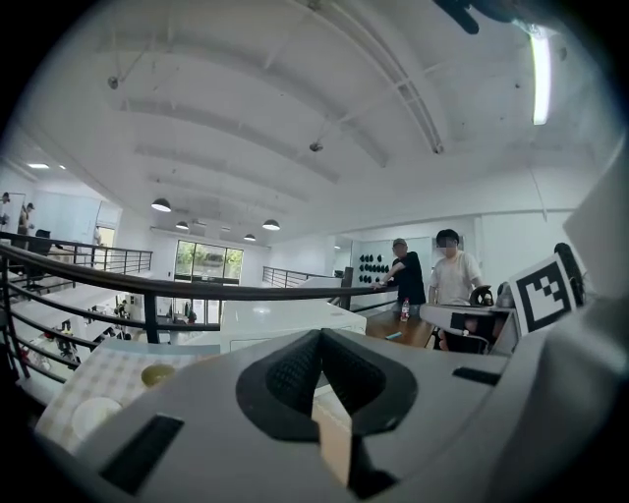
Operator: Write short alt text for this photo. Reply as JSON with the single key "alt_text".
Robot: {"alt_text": "Fisheye view past a gripper toward a railing, with two people standing at a table in a white, high-ceilinged room"}
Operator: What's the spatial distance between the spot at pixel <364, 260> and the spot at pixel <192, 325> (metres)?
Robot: 5.02 metres.
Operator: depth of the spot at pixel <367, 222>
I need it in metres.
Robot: 3.00 metres.
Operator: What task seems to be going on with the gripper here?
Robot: The gripper seems to be holding a pale, flat-sided object between its jaws near a table set with dishes.
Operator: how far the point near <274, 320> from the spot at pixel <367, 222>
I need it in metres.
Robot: 3.01 metres.
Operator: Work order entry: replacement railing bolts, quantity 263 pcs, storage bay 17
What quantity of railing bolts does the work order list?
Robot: 263 pcs
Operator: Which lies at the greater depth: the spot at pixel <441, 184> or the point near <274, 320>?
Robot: The spot at pixel <441, 184>.
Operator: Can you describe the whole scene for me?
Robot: A wide fisheye view shows a bright white interior with a high ceiling, hanging lamps and a dark railing overlooking a lower floor. Two people stand by a wooden table on the right, while a checkered cloth with a bowl and a plate is on the left. Dark gripper jaws fill the lower middle of the picture.
